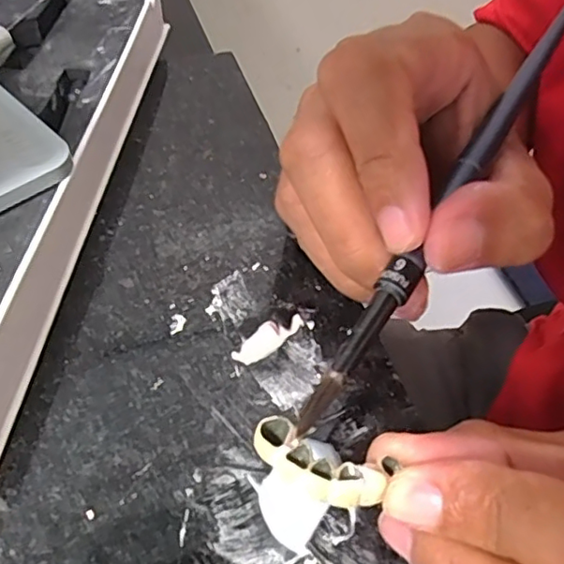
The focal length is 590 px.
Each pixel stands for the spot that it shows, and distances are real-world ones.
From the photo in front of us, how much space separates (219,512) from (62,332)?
2.72 inches

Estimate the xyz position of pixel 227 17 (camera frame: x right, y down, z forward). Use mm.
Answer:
(-96, -466, 1024)

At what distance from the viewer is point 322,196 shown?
0.147 meters

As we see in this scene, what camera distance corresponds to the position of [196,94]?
0.804ft

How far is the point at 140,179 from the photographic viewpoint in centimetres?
21.2

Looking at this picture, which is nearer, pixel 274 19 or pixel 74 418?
pixel 74 418

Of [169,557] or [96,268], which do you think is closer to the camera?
[169,557]

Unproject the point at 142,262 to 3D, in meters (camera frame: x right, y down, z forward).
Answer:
(-0.044, -0.006, 0.189)

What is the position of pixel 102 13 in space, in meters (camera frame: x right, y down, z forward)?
(-0.073, -0.109, 0.236)

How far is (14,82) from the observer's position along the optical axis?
20.4cm

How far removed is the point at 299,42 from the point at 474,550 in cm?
114.1

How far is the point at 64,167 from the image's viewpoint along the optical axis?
0.173 m

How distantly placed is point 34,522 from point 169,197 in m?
0.110

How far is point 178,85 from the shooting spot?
0.809 feet

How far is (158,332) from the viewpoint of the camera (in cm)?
17.4

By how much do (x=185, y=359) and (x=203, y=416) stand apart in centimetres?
1.8

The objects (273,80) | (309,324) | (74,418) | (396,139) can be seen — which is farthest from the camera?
(273,80)

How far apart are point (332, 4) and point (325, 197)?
3.592ft

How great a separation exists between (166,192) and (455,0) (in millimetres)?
1173

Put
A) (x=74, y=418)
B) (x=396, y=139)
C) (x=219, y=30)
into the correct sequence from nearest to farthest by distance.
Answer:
(x=396, y=139)
(x=74, y=418)
(x=219, y=30)

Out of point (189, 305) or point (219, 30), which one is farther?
point (219, 30)

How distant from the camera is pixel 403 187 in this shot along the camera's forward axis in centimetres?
13.7

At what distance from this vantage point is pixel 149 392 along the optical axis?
162 millimetres
